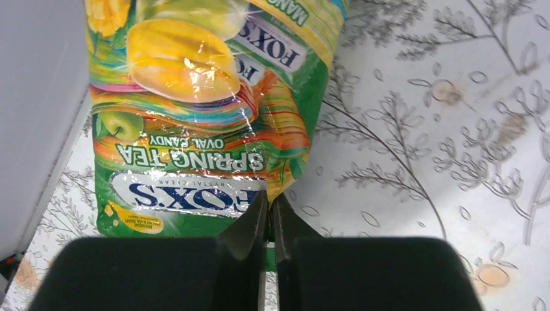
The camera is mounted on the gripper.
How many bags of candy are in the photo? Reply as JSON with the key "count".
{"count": 1}

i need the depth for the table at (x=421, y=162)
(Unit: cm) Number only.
13.0

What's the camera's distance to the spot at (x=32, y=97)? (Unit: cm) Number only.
19.0

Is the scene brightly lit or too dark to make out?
The scene is brightly lit, with shiny reflections on the packaging.

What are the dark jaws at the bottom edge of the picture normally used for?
They are used to grip and pick up objects.

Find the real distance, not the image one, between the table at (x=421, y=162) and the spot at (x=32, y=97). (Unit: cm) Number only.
24.8

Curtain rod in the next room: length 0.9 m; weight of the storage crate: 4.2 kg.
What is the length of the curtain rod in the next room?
It is 0.9 m.

